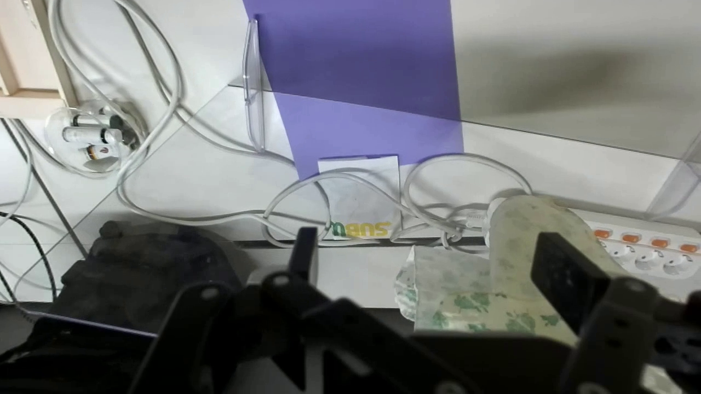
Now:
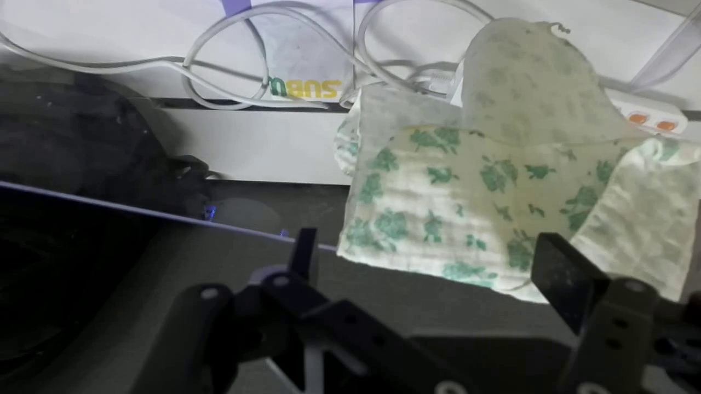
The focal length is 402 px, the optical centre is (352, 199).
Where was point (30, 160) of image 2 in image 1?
[140, 298]
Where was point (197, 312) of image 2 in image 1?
on the gripper
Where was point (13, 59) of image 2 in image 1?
[134, 218]
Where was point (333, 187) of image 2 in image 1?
[385, 310]
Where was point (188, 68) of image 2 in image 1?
[267, 218]
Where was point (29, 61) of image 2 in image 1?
[145, 218]
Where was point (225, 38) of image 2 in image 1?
[297, 195]
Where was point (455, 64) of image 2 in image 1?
[486, 205]
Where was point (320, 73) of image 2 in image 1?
[373, 217]
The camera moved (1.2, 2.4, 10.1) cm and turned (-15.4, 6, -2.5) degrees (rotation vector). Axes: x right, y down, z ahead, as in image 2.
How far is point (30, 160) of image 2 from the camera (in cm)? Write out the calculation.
Same point in image 1: (140, 298)
Lens distortion: small
Without the rotation = (140, 298) rotated by (15.4, -6, 2.5) degrees = (88, 180)
Disparity in x = 88 - 30 = 58 px
Pixels from centre = 88 - 352 = -264 px
Depth = (focal length * move right - pixels from centre * move ahead) / disparity = (402 * 1.2 - (-264) * 10.1) / 58 = (482.4 - (-2666.4)) / 58 = 3148.8 / 58 = 54.3 cm
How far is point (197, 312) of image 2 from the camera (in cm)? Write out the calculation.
Same point in image 1: it moves with the camera, so can't triangulate
Depth ≈ 9.9 cm
